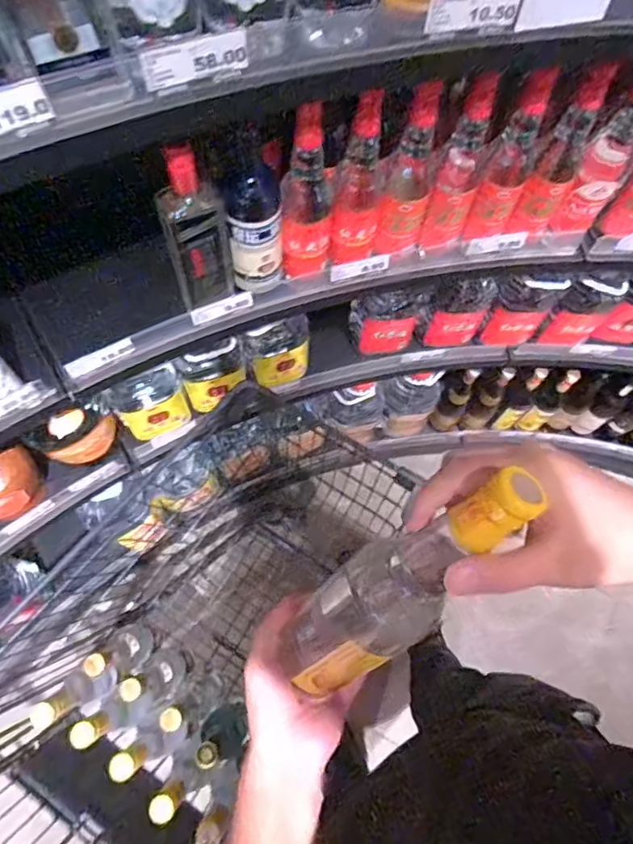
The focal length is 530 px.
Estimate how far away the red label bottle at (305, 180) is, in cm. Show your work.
Edges: (307, 103), (307, 276)
Actual size ≈ 21.7 cm
Size in the image = 276 − 103 = 173 px
Distance from the camera = focal length × actual size / size in the image = 530 × 21.7 / 173 = 66.5 cm
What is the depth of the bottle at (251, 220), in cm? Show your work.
Edges: (246, 128), (258, 292)
Actual size ≈ 20.7 cm
Size in the image = √((258 − 246)² + (292 − 128)²) = 164 px
Distance from the camera = focal length × actual size / size in the image = 530 × 20.7 / 164 = 66.9 cm
